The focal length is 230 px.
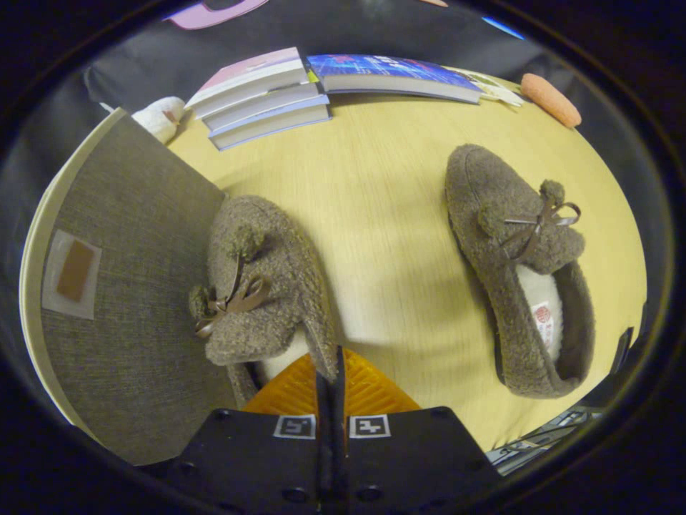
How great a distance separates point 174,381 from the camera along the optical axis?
99 mm

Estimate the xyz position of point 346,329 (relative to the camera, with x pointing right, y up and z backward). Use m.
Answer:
(0.003, -0.064, -0.175)

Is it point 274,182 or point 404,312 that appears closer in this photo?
point 404,312

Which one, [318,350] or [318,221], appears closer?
[318,350]

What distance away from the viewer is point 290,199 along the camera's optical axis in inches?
8.91

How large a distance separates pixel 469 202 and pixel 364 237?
96mm

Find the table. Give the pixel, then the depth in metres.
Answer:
[391,214], 0.208 metres

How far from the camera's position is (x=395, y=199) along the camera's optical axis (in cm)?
21.3

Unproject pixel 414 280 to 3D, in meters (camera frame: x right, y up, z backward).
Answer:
(0.059, -0.021, -0.185)

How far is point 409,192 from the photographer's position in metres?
0.21

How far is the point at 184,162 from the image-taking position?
0.15 metres

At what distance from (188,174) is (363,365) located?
0.714 feet

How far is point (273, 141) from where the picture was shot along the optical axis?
10.39 inches

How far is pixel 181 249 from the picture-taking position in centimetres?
14.7

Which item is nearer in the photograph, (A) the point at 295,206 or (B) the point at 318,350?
(B) the point at 318,350

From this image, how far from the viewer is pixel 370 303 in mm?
181

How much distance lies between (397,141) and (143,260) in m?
0.28

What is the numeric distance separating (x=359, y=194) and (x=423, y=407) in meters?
0.23
